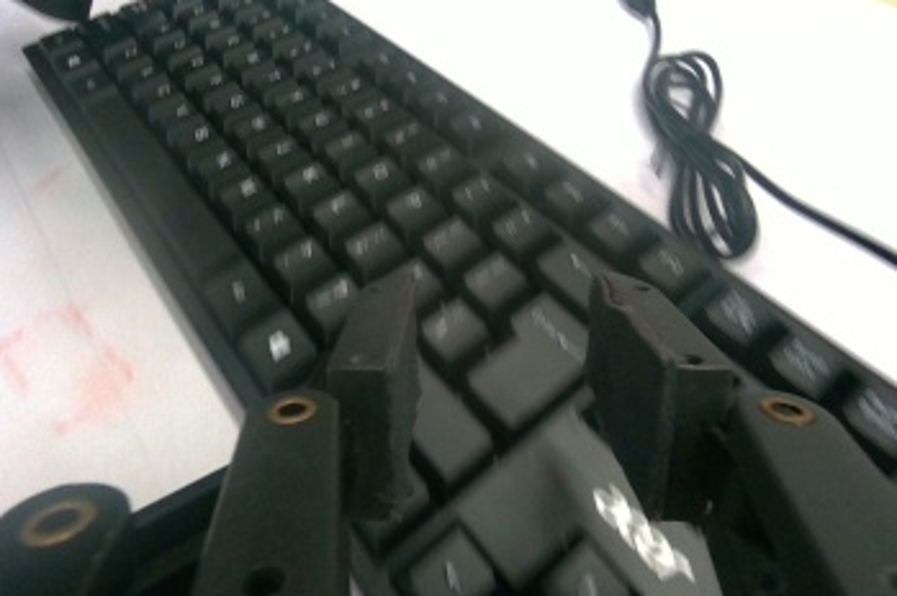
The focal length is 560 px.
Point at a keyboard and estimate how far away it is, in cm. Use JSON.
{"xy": [309, 170], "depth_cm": 18.7}
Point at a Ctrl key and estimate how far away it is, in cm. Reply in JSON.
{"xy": [453, 571], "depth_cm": 11.5}
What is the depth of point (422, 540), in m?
0.118
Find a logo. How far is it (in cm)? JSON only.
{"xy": [669, 563], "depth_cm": 11.6}
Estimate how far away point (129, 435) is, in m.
0.154
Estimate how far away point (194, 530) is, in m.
0.065
